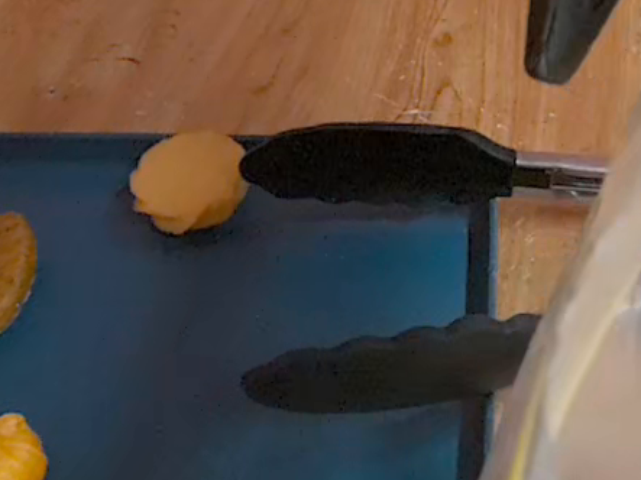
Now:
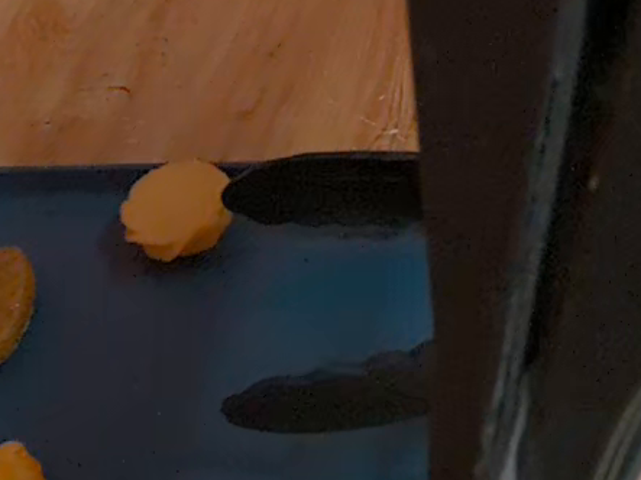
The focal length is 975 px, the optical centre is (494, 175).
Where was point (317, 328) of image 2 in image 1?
[337, 308]
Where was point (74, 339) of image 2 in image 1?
[78, 311]
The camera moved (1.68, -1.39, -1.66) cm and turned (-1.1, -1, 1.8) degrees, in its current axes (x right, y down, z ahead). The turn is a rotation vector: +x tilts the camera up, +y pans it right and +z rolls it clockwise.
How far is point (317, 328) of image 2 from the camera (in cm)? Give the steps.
Match in image 1: (337, 308)
Lens distortion: small, but non-square pixels can throw off triangulation
Depth ≈ 34.3 cm
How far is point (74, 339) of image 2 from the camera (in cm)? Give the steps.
Match in image 1: (78, 311)
Lens distortion: small, but non-square pixels can throw off triangulation
Depth ≈ 34.5 cm
